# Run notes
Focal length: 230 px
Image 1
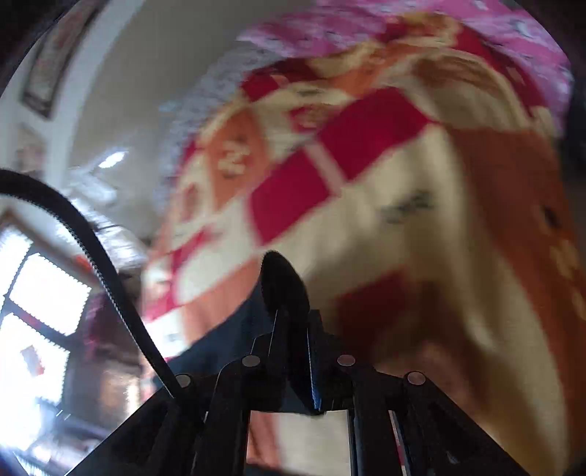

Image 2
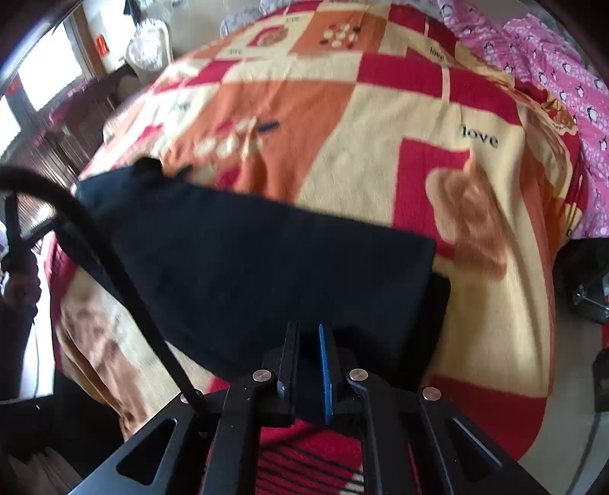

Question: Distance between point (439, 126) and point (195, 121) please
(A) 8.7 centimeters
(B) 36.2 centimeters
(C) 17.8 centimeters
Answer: B

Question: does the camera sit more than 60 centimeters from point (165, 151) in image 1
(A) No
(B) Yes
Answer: B

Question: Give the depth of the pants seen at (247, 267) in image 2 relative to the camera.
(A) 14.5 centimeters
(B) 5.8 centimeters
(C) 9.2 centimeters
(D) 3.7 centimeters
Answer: A

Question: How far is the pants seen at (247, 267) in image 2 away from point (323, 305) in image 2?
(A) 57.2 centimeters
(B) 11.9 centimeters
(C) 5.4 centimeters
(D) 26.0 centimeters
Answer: C

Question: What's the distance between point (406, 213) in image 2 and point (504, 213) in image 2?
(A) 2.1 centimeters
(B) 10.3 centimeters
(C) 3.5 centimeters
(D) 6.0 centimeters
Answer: B

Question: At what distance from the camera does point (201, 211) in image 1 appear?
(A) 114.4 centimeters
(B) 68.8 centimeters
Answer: B

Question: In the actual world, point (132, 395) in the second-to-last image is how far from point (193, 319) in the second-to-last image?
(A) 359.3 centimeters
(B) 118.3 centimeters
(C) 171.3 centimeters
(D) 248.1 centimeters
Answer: D

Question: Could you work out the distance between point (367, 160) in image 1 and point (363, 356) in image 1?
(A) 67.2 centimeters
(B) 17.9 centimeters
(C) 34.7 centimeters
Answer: B

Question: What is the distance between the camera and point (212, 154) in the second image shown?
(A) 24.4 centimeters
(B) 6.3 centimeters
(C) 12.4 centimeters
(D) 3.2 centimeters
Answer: A

